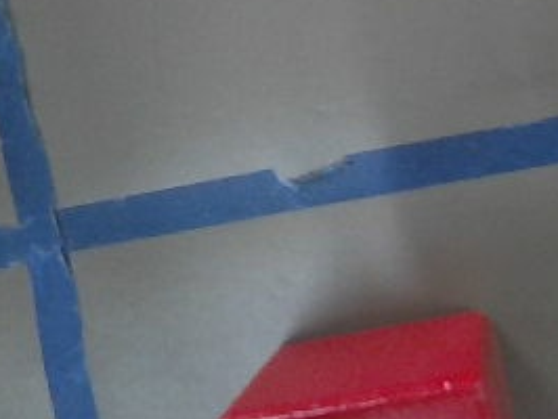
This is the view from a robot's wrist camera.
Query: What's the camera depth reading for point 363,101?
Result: 20.8 centimeters
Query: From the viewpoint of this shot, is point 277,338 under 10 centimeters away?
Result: no
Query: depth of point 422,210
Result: 20.8 centimeters
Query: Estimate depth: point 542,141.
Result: 20.1 centimeters
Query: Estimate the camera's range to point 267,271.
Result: 21.8 centimeters
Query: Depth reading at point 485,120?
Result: 20.3 centimeters
